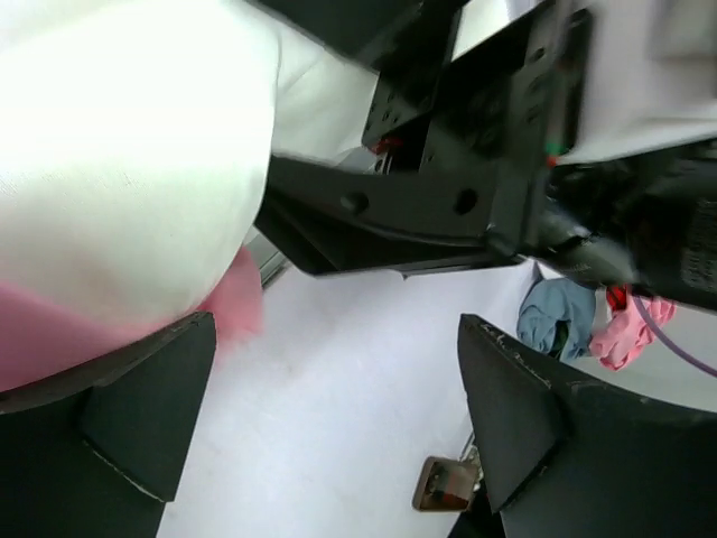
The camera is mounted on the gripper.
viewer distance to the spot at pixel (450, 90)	16.6 cm.
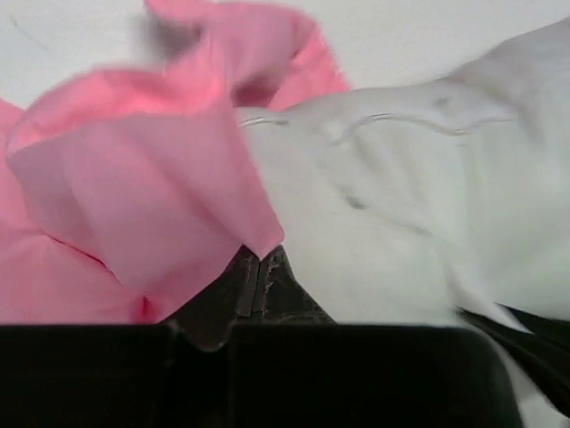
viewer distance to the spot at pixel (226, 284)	10.4 cm.
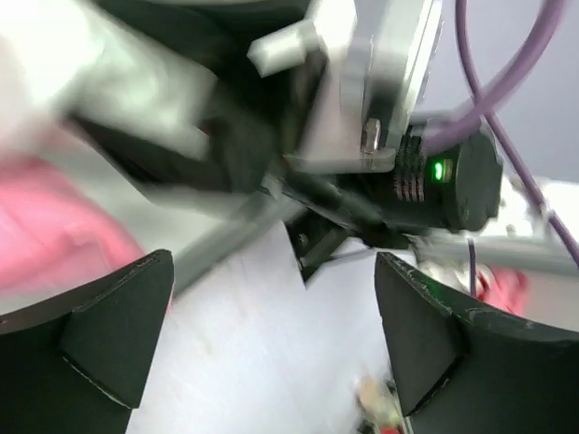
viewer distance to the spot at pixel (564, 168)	60.4 cm.
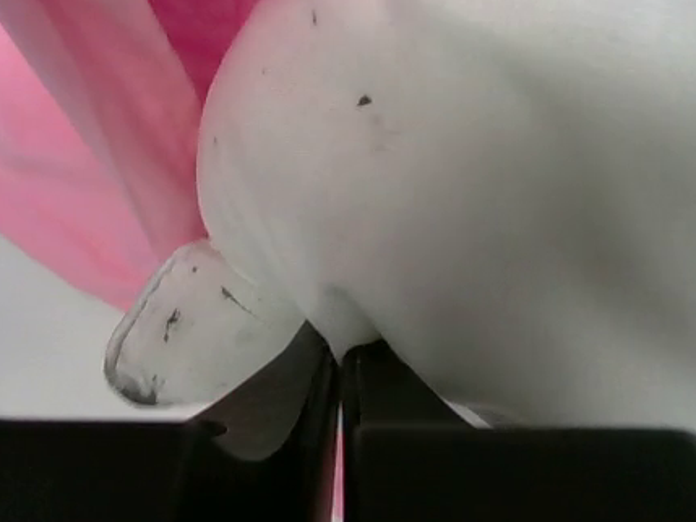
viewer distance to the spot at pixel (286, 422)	7.8 cm.
